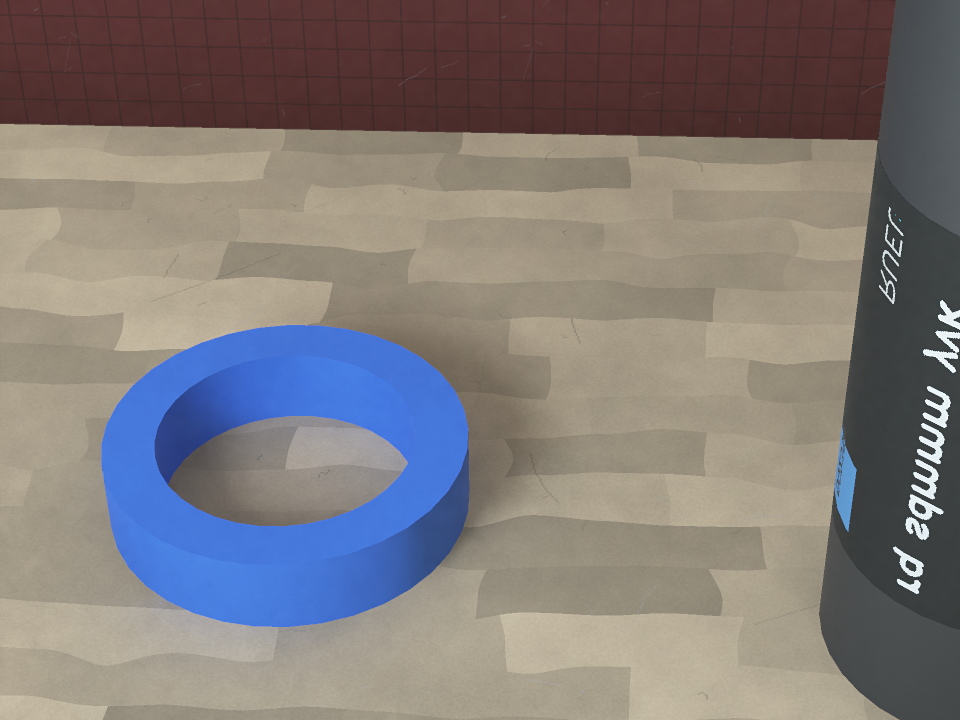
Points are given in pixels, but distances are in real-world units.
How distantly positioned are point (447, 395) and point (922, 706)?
0.550ft

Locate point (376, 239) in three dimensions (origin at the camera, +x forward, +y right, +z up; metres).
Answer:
(0.743, -0.036, 0.042)

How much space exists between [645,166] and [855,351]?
9.98 inches

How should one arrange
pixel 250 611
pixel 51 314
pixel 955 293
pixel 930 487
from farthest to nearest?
pixel 51 314, pixel 250 611, pixel 930 487, pixel 955 293

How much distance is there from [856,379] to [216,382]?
0.685ft

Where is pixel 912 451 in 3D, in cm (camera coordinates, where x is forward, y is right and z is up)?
(51.8, 10.4, -2.2)

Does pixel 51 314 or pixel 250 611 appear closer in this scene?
pixel 250 611

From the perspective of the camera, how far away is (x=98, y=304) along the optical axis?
71.6 cm

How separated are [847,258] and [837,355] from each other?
0.177 feet

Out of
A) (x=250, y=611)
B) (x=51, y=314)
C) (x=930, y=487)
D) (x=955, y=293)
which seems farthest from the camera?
(x=51, y=314)

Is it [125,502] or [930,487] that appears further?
[125,502]

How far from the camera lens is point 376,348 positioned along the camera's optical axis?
657 mm

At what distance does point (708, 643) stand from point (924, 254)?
5.97 inches

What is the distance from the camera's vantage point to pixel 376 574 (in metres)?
0.597

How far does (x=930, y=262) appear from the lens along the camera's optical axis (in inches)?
19.13

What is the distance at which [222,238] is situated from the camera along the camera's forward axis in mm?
745

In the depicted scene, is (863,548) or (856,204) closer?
(863,548)

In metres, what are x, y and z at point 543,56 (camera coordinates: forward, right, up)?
(1.079, 0.032, 0.153)

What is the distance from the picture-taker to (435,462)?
0.616 meters

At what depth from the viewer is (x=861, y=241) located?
74.0 cm

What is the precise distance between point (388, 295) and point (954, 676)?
0.249 metres

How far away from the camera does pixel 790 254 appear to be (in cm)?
73.4

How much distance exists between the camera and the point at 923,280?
49.0 centimetres
